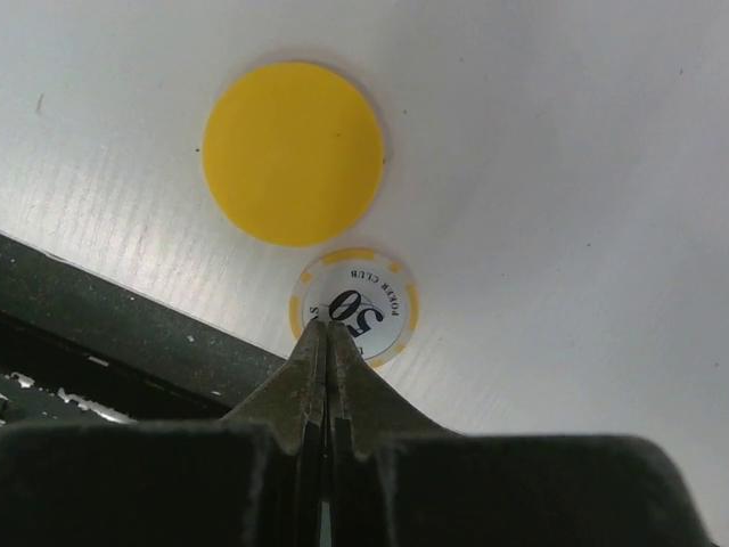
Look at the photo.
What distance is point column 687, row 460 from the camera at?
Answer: 18.4 centimetres
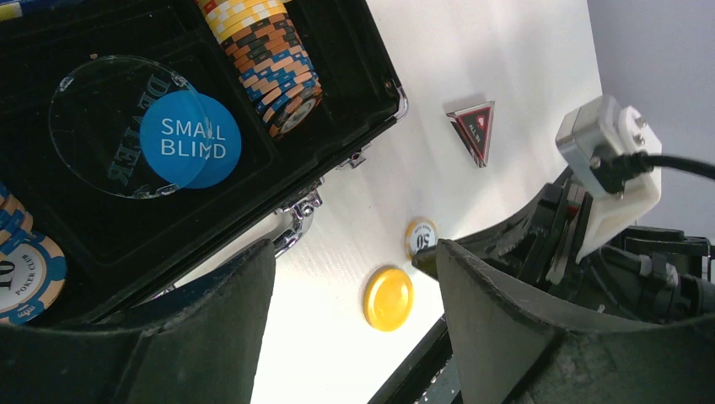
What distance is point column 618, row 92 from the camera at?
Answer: 60.8 centimetres
